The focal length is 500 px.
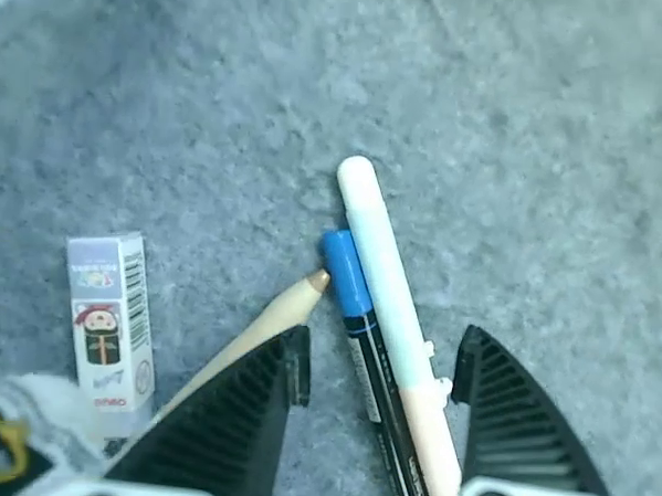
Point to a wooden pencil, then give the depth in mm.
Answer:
(280, 314), 154 mm

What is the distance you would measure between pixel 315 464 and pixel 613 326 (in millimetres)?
108

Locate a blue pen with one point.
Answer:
(347, 285)

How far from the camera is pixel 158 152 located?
15.3 centimetres

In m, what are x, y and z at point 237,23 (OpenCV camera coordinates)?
(-0.028, -0.066, 0.148)

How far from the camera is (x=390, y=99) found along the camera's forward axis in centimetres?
15.1

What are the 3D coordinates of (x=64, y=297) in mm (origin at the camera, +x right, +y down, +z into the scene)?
(-83, 16, 159)

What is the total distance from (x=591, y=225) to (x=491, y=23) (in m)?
0.07

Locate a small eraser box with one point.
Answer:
(108, 318)

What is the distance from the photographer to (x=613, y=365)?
0.16 meters

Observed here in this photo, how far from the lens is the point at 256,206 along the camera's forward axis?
0.508ft

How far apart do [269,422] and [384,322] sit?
0.198 ft

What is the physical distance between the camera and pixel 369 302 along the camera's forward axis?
6.02 inches

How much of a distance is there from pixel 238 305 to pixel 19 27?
0.341 feet

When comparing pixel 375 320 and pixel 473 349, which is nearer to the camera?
pixel 473 349

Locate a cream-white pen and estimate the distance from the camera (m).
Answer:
(380, 252), 0.149 m

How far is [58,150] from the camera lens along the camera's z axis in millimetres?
153

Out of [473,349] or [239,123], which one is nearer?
[473,349]

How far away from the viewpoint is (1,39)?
0.486 feet

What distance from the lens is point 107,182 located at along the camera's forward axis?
15.4cm
